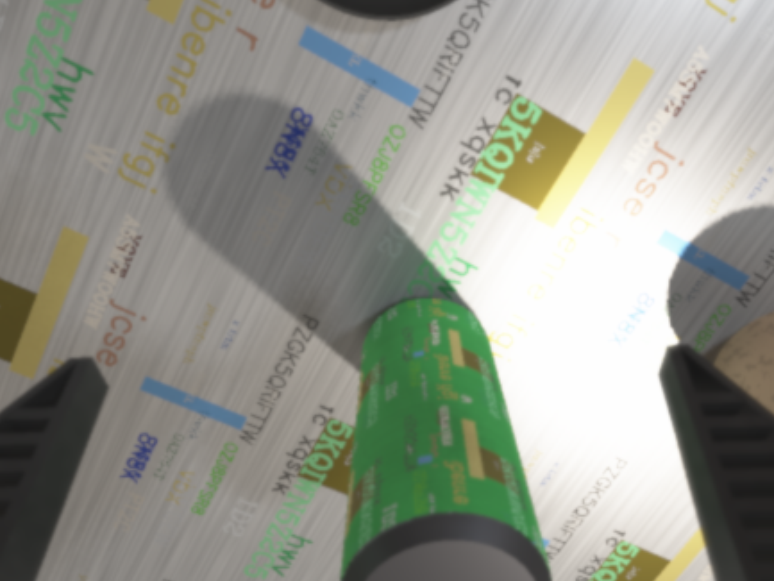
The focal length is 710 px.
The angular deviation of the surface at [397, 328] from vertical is 0 degrees.
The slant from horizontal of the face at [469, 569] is 0 degrees.
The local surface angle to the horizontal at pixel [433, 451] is 90 degrees.
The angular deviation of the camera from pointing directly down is 23 degrees.
